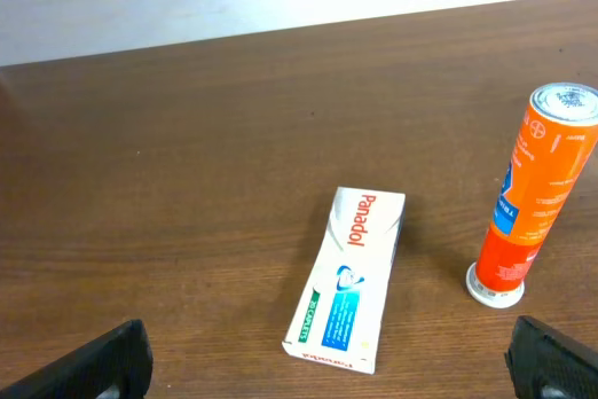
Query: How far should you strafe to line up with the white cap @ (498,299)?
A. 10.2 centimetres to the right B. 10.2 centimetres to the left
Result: A.
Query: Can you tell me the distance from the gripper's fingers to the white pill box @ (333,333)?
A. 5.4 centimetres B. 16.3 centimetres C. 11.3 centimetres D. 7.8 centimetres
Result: C.
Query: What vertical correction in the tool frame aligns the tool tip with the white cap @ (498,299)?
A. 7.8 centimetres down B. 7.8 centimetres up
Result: A.
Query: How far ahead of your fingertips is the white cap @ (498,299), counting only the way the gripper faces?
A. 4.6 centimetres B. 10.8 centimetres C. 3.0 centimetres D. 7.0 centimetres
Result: B.
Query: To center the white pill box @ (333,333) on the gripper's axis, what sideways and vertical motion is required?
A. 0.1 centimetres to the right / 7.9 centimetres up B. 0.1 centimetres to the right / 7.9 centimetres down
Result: B.
